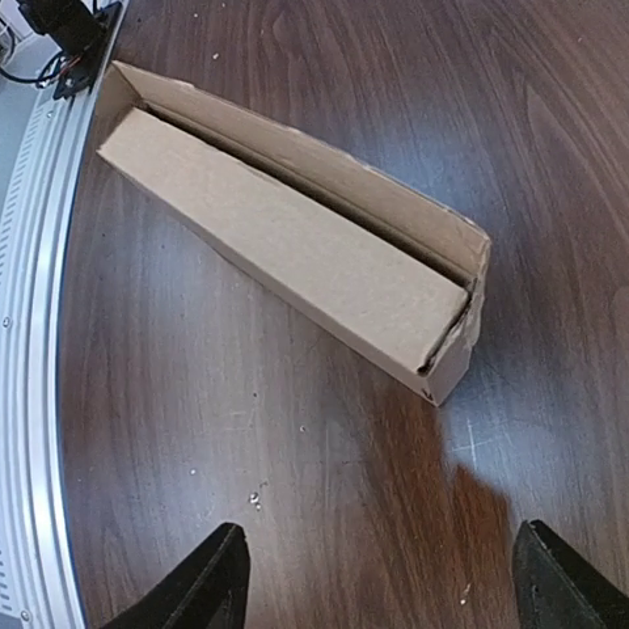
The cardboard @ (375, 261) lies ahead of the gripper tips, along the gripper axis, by 3.1 inches.
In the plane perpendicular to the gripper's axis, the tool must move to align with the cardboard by 0.1 inches left and 1.7 inches up.
